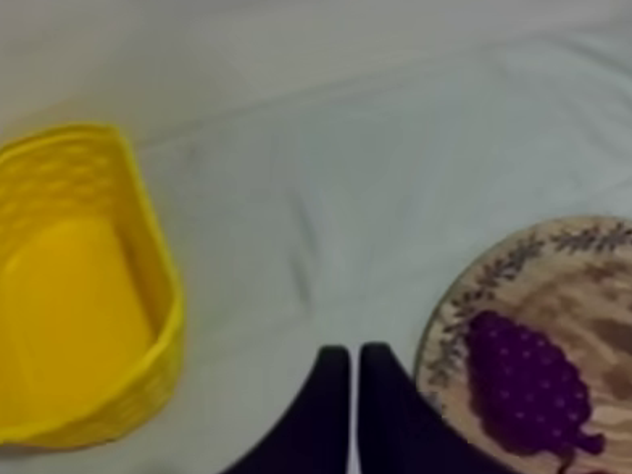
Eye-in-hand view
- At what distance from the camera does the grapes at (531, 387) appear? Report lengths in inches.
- Estimated at 16.1 in.
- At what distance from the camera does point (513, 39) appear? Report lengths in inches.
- Estimated at 25.2 in.
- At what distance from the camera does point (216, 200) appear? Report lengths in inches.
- Estimated at 21.8 in.
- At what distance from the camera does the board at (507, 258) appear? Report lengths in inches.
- Estimated at 19.8 in.
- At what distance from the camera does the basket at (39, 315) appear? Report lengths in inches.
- Estimated at 19.7 in.
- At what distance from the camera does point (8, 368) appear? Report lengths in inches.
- Estimated at 18.3 in.
